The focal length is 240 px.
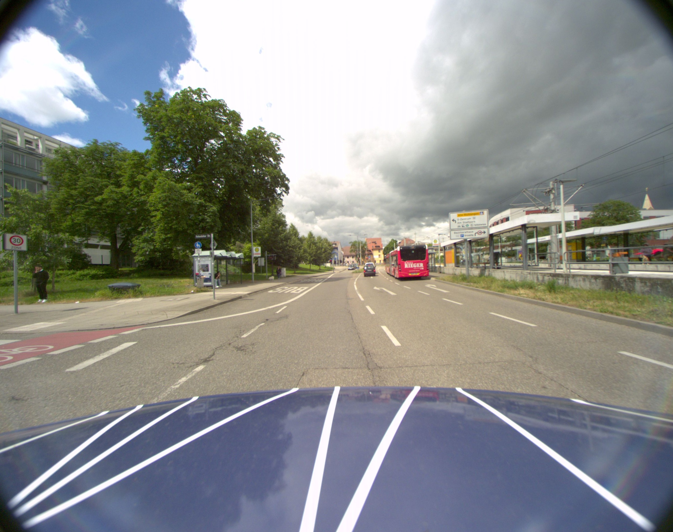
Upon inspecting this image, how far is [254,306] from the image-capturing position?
1093 cm

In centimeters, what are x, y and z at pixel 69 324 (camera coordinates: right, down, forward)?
(-893, 185, 786)

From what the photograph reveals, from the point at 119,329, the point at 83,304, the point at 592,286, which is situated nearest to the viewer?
the point at 119,329

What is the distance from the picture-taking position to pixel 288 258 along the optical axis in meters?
33.5

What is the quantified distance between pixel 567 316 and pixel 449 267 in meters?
19.9

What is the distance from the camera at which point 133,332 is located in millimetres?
6750

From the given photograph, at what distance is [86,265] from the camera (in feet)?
82.5

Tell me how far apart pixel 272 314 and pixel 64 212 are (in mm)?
27331

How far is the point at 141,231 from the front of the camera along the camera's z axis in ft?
83.4

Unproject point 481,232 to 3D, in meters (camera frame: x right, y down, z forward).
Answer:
(9.71, -2.46, 15.93)

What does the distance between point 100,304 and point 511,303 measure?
1795cm

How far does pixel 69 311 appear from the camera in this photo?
9.61 metres

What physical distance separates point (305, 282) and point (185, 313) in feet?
55.6

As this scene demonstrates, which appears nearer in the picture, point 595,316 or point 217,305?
point 595,316

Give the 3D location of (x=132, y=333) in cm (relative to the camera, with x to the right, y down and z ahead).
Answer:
(-579, 184, 668)

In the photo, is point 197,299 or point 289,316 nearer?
point 289,316

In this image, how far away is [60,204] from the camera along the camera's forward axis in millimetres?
21765

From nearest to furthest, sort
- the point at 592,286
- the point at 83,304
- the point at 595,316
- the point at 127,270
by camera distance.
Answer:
the point at 595,316
the point at 592,286
the point at 83,304
the point at 127,270

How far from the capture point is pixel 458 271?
73.0 ft

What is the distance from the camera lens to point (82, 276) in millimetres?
22141

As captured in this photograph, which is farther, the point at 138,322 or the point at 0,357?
the point at 138,322

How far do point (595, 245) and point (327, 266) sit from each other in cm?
5325

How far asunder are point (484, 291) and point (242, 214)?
23.9 meters
